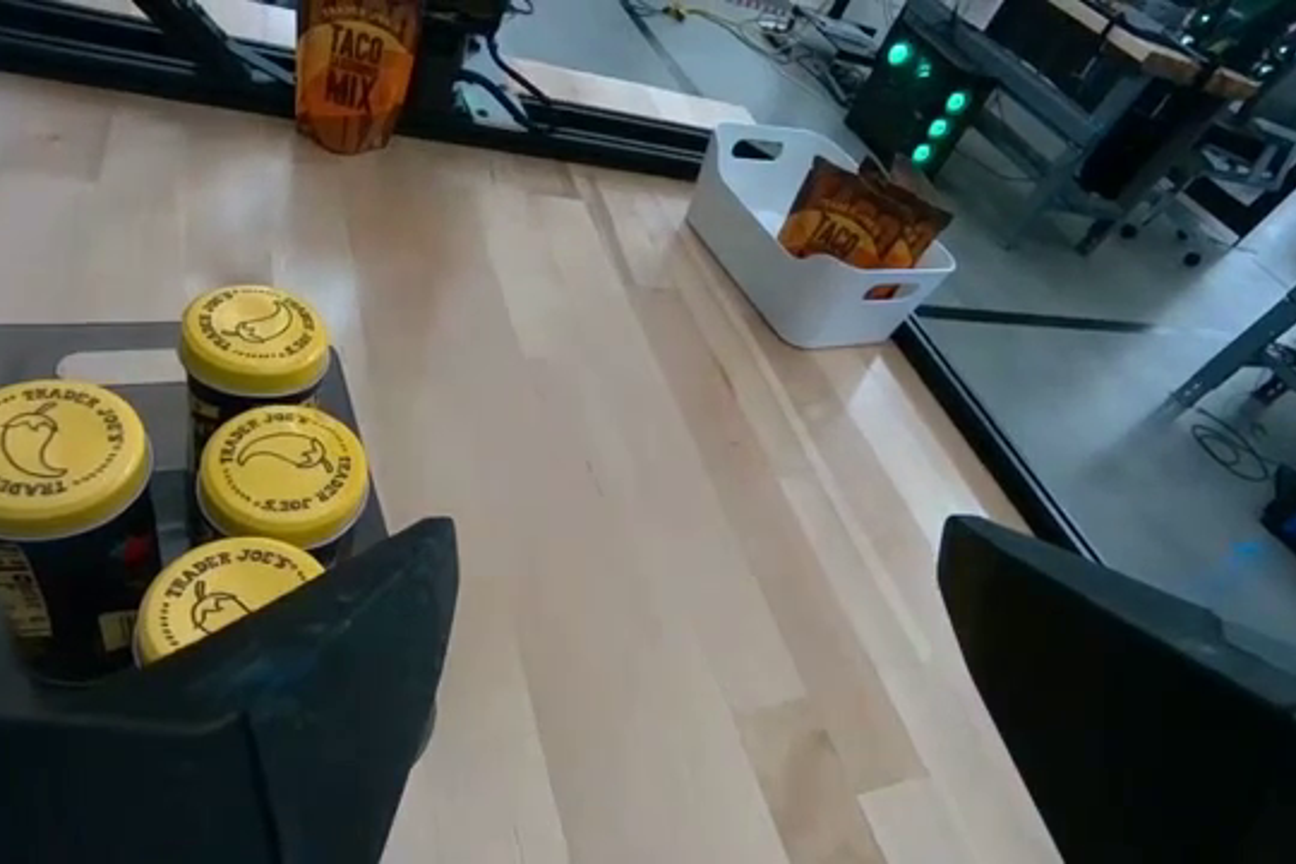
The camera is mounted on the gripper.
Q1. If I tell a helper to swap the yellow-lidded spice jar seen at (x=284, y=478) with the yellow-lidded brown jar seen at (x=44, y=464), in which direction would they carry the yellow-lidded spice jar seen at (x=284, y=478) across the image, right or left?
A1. left

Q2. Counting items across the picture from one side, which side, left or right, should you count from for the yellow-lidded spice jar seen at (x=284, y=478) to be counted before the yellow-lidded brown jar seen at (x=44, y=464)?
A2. right

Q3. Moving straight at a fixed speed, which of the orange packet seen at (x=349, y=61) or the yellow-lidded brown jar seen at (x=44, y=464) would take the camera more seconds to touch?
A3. the orange packet

